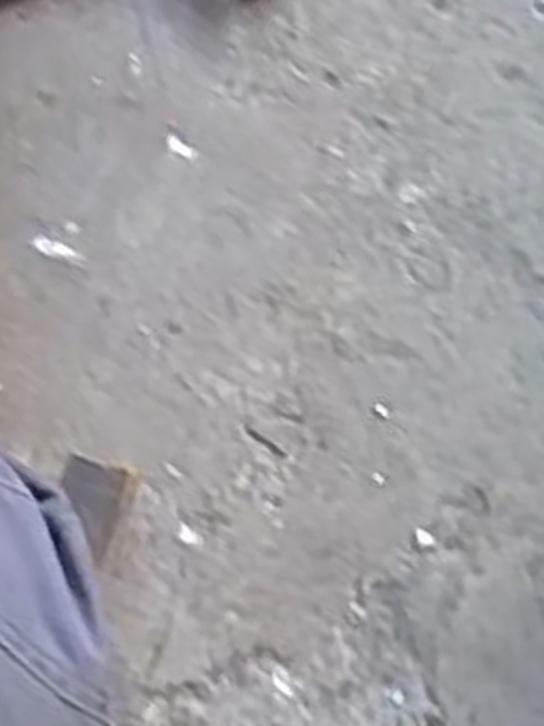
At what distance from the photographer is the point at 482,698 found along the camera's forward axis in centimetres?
77.5

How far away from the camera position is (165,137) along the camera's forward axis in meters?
0.855

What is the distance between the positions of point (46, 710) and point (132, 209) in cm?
44.9

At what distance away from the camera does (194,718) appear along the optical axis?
764mm

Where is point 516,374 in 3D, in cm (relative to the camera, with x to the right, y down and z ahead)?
(15.0, 0.7, 82.9)

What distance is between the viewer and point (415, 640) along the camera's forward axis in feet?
2.570

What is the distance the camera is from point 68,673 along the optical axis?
0.457m

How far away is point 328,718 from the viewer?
768 millimetres

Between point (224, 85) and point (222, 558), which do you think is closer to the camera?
point (222, 558)

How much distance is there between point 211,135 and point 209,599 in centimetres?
29.4

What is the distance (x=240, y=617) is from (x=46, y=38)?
1.295 feet

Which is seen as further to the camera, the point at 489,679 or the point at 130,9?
the point at 130,9

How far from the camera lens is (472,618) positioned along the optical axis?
0.785 meters

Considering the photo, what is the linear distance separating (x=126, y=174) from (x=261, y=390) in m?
0.164

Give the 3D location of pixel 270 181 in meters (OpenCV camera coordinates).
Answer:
(-0.001, -0.117, 0.855)

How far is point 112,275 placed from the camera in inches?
32.64

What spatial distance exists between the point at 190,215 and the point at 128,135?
6.8 centimetres

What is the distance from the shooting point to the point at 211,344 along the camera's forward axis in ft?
2.704

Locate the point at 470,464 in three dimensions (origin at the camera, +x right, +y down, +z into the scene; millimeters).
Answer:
(118, 60, 807)

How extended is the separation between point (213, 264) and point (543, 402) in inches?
8.64
